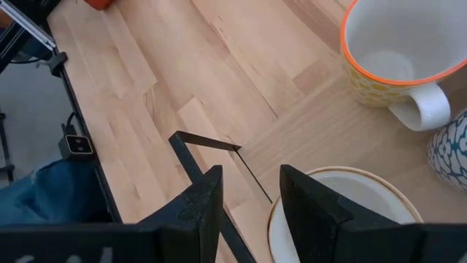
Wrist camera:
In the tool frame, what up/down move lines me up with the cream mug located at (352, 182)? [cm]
Down by 2.7 centimeters.
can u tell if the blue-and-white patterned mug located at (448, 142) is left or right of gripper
Right.
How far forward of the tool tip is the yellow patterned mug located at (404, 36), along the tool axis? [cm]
~14.5 centimeters.
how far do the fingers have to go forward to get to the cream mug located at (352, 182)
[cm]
~3.6 centimeters.
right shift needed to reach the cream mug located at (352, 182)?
Yep.
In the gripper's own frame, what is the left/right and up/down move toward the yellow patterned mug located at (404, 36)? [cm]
Right by 15.2 centimeters and up by 6.4 centimeters.
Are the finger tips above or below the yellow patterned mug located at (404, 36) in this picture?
Below.
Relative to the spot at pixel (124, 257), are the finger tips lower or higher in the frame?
Higher.
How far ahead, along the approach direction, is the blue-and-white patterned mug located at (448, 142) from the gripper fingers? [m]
~0.058 meters.
